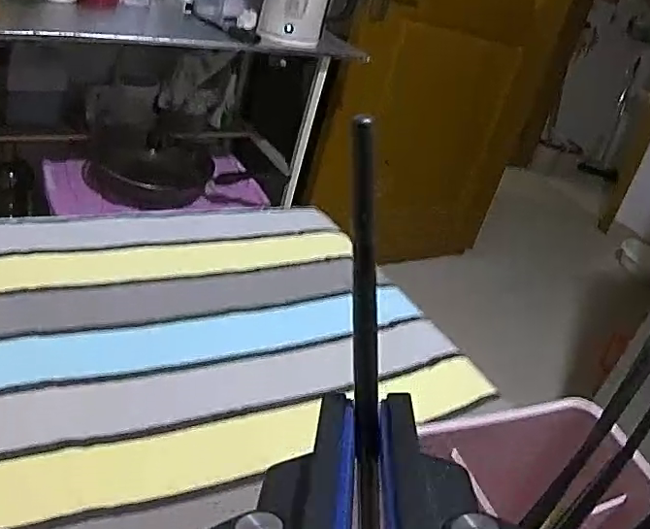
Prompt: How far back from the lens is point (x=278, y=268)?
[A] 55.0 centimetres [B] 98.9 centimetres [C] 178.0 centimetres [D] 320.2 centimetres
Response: [A] 55.0 centimetres

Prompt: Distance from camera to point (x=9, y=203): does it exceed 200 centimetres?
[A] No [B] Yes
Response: [A] No

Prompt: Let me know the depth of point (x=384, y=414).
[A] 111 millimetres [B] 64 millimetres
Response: [A] 111 millimetres

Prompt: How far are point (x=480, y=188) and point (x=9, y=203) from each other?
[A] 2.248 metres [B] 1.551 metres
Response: [B] 1.551 metres

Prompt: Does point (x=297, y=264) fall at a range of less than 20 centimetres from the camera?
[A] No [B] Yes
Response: [A] No

